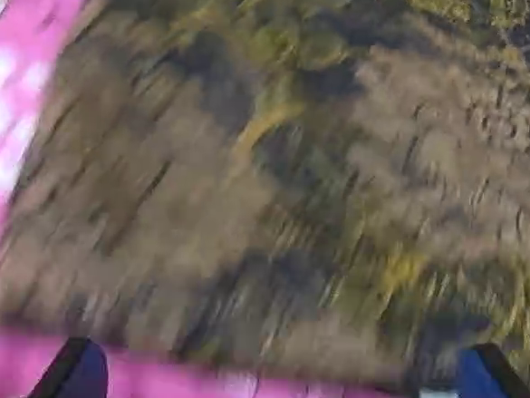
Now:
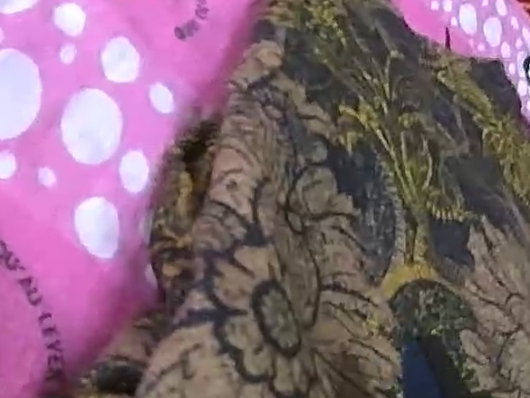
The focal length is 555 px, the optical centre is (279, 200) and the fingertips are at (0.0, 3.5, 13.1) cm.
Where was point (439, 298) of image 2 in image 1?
[314, 130]
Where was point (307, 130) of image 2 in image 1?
[134, 50]
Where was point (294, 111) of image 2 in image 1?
[119, 40]
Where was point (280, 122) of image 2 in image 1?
[102, 56]
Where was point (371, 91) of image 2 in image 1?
out of view
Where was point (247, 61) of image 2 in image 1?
[80, 20]
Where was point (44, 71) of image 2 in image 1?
out of view
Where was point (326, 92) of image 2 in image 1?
[157, 12]
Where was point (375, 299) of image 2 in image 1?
[233, 154]
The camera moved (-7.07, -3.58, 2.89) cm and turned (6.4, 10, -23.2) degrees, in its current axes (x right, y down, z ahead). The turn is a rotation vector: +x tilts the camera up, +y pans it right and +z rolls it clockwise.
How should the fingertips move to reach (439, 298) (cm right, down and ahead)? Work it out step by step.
Match in image 1: (314, 130)
Lens distortion: small
Corrected for the turn = (314, 130) rotated by (-6.4, -10, 23.2) degrees = (232, 191)
Parallax in x = 232 - 439 = -207 px
Pixels from centre = 232 - 279 = -47 px
Depth = (focal length * move right - pixels from centre * move ahead) / parallax = (555 * (-7.07) - (-47) * 2.89) / (-207) = (-3923.85 - (-135.83)) / (-207) = -3788.02 / (-207) = 18.3 cm
Right of the camera ≈ 5.5 cm
Down from the camera ≈ 3.4 cm
From the fingertips = (right, down, depth) - fingertips = (5.5, 3.4, 18.3) - (0.0, 3.5, 13.1) = (5.5, -0.1, 5.2) cm
Would the fingertips close on that exact spot? no
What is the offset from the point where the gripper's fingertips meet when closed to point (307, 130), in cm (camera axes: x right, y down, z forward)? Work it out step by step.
Match in image 1: (134, 50)
Lens distortion: small
Corrected for the turn = (134, 50) rotated by (-6.4, -10, 23.2) degrees = (95, 42)
Parallax in x = 95 - 307 = -212 px
Pixels from centre = 95 - 279 = -184 px
Depth = (focal length * move right - pixels from centre * move ahead) / parallax = (555 * (-7.07) - (-184) * 2.89) / (-212) = (-3923.85 - (-531.76)) / (-212) = -3392.09 / (-212) = 16.0 cm
Right of the camera = (x - centre x) * depth / focal length = (307 - 279) * 16.0 / 555 = 0.8 cm
Down from the camera = (y - centre y) * depth / focal length = (130 - 200) * 16.0 / 555 = -2.0 cm
From the fingertips = (right, down, depth) - fingertips = (0.8, -2.0, 16.0) - (0.0, 3.5, 13.1) = (0.8, -5.5, 2.9) cm
Would the fingertips close on that exact spot? no
